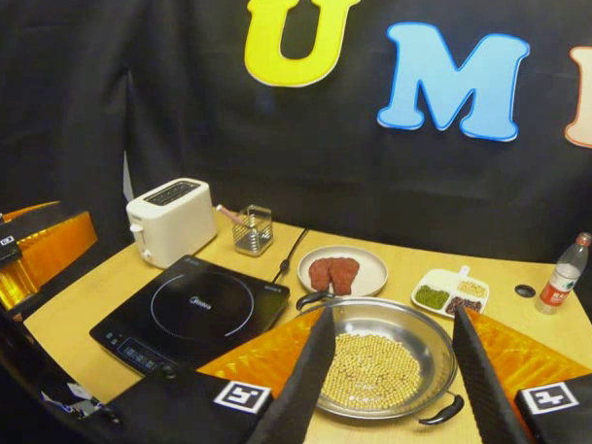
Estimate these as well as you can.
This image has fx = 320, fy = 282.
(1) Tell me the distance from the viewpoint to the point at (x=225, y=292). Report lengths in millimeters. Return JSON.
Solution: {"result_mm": 588}
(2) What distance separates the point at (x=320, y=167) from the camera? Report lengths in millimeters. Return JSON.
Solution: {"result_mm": 828}
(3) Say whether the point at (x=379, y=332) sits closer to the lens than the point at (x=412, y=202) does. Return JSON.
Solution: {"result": true}
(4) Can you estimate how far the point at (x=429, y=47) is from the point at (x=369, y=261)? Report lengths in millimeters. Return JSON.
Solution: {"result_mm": 614}
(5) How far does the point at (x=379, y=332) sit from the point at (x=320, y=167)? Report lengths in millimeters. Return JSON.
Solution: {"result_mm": 504}
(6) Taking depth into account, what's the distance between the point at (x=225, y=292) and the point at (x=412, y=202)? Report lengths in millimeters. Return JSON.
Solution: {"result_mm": 527}
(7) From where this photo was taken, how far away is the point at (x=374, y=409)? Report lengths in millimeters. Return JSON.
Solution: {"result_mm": 391}
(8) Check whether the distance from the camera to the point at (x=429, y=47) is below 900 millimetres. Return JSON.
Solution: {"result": true}
